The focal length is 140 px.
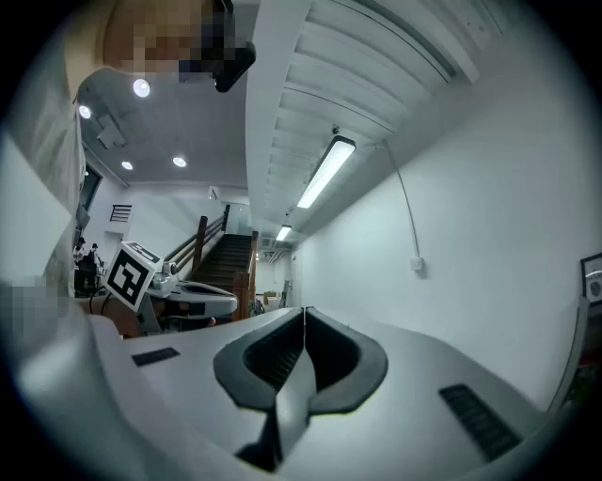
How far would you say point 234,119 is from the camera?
2.51 metres

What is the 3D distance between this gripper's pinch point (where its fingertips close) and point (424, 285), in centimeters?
113.9

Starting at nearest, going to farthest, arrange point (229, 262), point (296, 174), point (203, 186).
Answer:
point (296, 174)
point (229, 262)
point (203, 186)

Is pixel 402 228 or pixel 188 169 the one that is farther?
pixel 188 169

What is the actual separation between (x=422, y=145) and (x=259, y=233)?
368.9 centimetres

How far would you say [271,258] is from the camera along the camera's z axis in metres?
5.04

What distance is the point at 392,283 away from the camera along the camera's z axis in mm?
1087

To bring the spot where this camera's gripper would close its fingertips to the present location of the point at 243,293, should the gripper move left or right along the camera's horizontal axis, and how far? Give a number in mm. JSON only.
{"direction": "left", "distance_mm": 588}

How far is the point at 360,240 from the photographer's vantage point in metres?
1.58

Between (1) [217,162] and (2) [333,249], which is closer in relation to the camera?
(2) [333,249]

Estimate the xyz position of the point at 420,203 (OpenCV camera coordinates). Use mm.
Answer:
(885, -267, 885)

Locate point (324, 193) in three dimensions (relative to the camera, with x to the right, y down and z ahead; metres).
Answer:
(0.332, -0.734, 2.272)

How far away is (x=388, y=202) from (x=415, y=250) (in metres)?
0.53

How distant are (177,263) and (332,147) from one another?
3019 mm

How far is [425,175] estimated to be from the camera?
83.3 cm

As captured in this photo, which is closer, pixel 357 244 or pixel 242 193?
pixel 357 244

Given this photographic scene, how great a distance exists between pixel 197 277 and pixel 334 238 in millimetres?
2958

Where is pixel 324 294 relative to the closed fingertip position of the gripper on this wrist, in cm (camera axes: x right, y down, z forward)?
(36.5, 89.5, 219.7)

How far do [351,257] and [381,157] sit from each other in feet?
3.98

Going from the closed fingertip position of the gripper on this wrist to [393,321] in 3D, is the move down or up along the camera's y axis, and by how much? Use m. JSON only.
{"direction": "down", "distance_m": 0.655}

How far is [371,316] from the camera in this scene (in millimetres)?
1260

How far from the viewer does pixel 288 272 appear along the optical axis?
4888mm

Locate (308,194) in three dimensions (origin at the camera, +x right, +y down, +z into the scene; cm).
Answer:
(5.1, -52.7, 167.6)

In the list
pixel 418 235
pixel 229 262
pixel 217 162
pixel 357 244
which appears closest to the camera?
pixel 418 235

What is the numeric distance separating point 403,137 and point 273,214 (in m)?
2.64

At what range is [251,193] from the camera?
1861mm

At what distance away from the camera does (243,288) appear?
1299 mm
